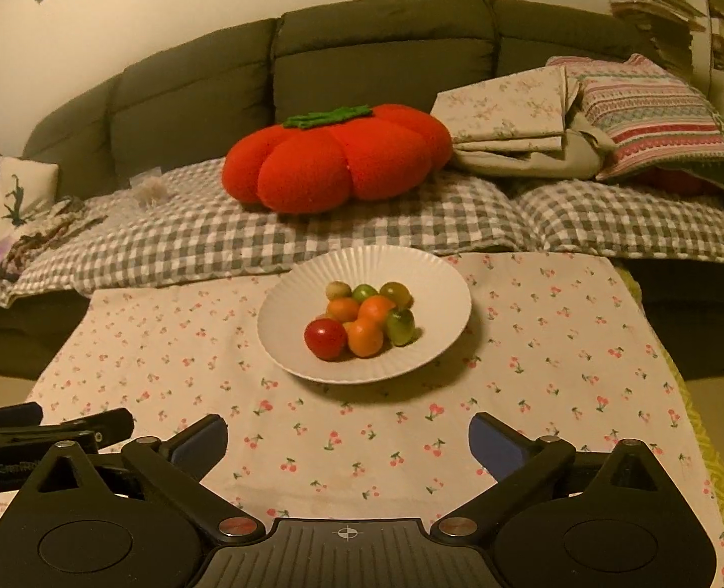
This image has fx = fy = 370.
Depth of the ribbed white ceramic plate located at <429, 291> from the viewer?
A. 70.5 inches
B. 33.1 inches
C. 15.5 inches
C
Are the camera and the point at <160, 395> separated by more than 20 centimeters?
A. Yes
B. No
A
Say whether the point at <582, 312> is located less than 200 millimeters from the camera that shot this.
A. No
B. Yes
A
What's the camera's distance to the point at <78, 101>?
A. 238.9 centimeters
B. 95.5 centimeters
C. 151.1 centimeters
B
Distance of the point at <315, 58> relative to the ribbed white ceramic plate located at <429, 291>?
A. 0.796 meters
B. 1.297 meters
A
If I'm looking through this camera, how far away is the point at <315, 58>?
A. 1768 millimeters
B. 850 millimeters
B
